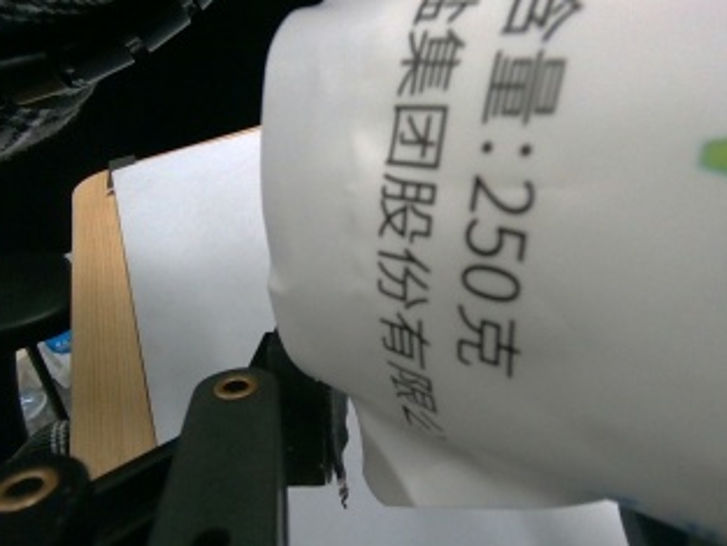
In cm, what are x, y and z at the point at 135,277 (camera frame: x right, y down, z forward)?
(-12.5, 0.3, 28.2)

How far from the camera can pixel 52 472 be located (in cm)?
6.4

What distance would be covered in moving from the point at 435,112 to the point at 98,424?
8.96 inches

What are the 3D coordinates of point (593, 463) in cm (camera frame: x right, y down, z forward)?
(2.6, 2.2, 5.6)

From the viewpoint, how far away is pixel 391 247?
6.1cm

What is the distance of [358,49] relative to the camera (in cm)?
6.0

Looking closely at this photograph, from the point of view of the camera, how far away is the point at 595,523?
0.153 m

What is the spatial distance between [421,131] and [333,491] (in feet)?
0.477

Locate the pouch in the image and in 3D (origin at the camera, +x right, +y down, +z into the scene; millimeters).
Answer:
[591,228], at (22, -4, 47)

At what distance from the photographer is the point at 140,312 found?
0.849 ft

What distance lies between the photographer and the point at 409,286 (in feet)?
0.201

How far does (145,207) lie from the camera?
0.330 m

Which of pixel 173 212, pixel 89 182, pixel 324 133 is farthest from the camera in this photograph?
pixel 89 182

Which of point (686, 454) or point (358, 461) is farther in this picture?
point (358, 461)

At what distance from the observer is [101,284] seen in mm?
298

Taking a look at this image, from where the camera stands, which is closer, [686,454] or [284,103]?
[686,454]

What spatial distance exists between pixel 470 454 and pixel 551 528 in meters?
0.107

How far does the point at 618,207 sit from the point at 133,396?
9.22 inches
